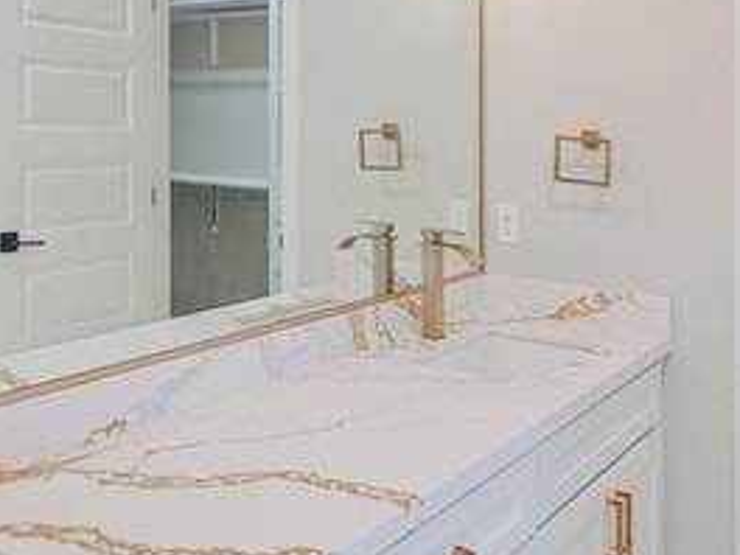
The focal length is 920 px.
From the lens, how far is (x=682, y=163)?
245 cm

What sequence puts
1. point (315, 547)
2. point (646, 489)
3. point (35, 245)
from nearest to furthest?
point (315, 547), point (35, 245), point (646, 489)

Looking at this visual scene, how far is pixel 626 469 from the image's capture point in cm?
227

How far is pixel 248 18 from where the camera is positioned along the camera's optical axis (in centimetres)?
197

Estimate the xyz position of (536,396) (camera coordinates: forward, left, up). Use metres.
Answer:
(1.88, -0.31, -0.22)

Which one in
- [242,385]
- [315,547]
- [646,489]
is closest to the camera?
[315,547]

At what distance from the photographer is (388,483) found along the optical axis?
1401mm

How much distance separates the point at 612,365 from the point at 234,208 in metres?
0.92

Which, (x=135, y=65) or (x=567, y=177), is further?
(x=567, y=177)

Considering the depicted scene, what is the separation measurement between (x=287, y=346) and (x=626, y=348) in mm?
859

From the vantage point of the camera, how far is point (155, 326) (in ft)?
5.79

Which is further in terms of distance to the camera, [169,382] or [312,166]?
[312,166]

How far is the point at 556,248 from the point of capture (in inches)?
105

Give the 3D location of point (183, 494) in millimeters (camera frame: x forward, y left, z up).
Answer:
(1338, 269, -304)

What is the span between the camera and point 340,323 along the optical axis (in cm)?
218

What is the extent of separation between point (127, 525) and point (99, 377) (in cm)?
39

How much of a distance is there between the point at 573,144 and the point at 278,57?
0.94 metres

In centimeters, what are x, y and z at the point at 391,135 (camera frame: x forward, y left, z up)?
(239, -5, 37)

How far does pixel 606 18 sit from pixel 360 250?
93 centimetres

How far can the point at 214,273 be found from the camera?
1.92m

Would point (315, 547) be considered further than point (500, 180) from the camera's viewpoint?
No

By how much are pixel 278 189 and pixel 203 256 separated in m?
0.29

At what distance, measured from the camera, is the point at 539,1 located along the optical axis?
2587mm
